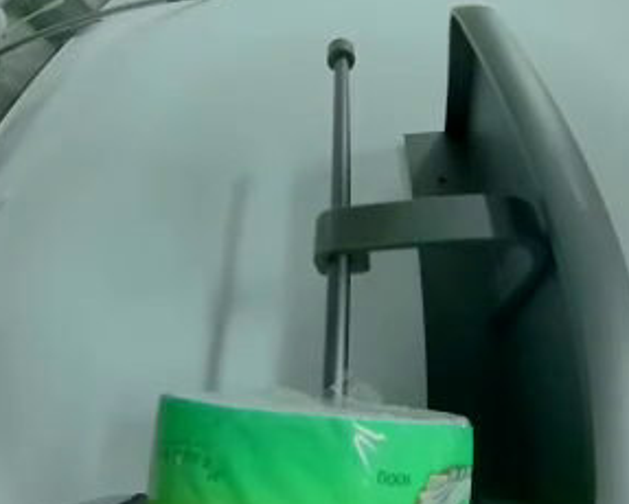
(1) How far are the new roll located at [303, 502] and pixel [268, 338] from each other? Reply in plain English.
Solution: The new roll located at [303, 502] and pixel [268, 338] are 0.141 m apart.
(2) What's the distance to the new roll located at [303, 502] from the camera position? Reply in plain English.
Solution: In this image, the depth of the new roll located at [303, 502] is roughly 0.054 m.
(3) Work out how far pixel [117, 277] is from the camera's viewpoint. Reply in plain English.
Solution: In this image, the depth of pixel [117, 277] is roughly 0.256 m.
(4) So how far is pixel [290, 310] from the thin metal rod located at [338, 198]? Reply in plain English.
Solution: Taking depth into account, pixel [290, 310] and the thin metal rod located at [338, 198] are 0.090 m apart.
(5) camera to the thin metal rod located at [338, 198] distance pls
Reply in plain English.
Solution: The distance from the camera to the thin metal rod located at [338, 198] is 0.135 m.
